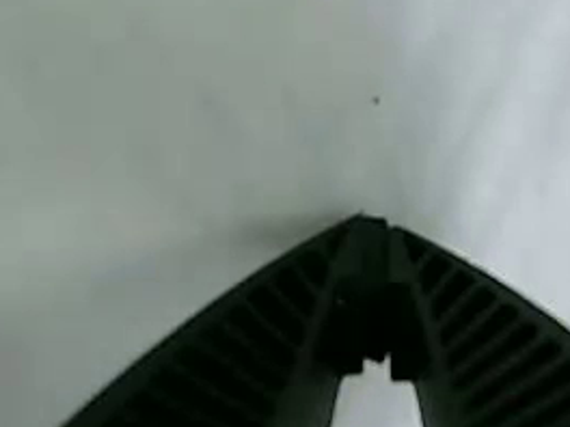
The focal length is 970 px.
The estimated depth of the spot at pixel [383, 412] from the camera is 0.14 m.
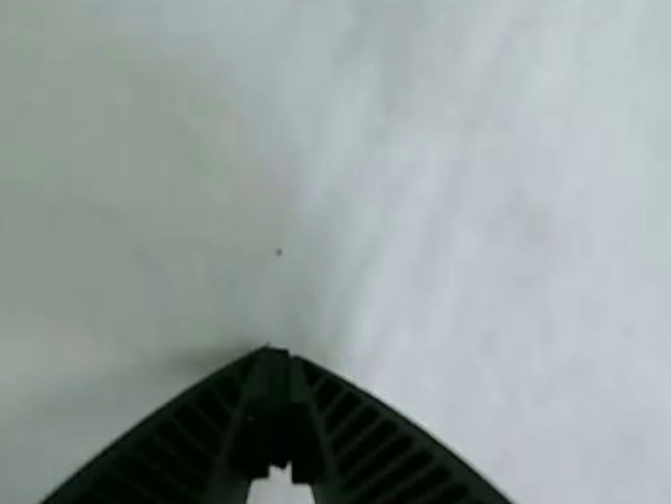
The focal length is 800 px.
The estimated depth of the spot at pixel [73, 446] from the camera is 0.13 m.
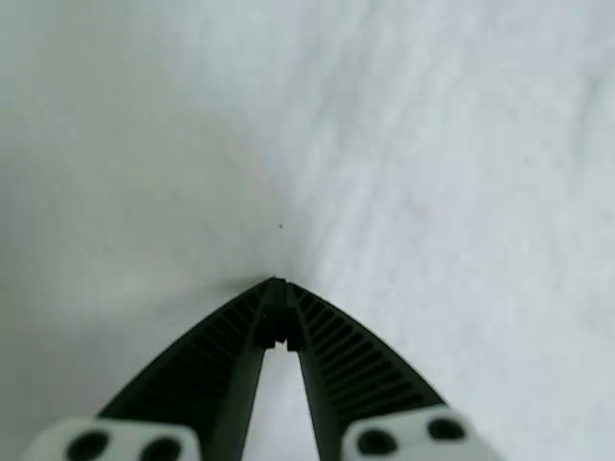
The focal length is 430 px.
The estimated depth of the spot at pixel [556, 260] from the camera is 0.12 m.
